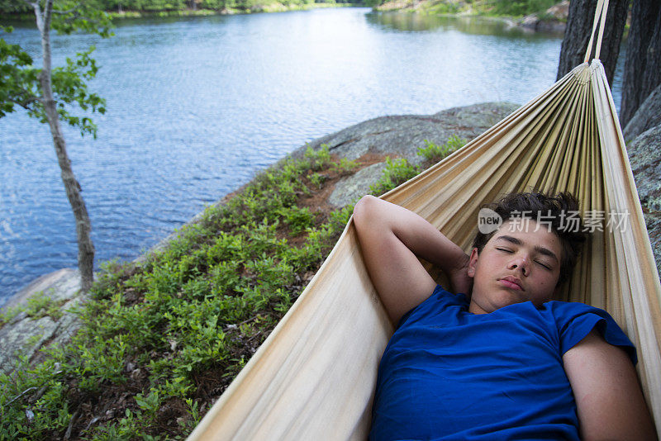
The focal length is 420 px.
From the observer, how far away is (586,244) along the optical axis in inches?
62.4

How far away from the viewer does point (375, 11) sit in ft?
147

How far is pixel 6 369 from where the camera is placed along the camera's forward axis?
274 centimetres

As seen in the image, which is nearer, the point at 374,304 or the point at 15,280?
the point at 374,304

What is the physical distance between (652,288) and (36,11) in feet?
15.8

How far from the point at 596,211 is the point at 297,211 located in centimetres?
218

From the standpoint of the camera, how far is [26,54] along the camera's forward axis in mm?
3584

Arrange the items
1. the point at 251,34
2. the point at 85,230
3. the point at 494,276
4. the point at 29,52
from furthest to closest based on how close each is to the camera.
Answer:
the point at 251,34 > the point at 29,52 > the point at 85,230 > the point at 494,276

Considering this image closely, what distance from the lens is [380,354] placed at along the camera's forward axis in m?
1.45

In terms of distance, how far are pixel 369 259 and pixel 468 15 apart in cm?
3589

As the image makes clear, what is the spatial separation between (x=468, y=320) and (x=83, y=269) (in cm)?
403

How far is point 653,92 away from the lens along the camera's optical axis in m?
3.27

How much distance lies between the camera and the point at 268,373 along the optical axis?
3.28 feet

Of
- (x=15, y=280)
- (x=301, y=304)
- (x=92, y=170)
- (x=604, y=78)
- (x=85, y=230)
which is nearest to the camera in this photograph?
(x=301, y=304)

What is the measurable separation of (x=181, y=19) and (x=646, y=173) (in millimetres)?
33574

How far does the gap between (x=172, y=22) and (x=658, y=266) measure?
3146cm

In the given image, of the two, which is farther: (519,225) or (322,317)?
(519,225)

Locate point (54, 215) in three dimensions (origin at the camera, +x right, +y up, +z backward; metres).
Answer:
(-4.51, 0.07, -6.77)

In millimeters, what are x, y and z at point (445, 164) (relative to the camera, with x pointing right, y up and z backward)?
(543, 263, -1958)

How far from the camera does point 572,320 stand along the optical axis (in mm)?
1234

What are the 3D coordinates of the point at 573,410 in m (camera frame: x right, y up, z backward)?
(0.63, -0.49, -1.08)

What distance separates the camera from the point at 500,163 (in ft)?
6.70

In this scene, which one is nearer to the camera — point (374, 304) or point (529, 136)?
point (374, 304)
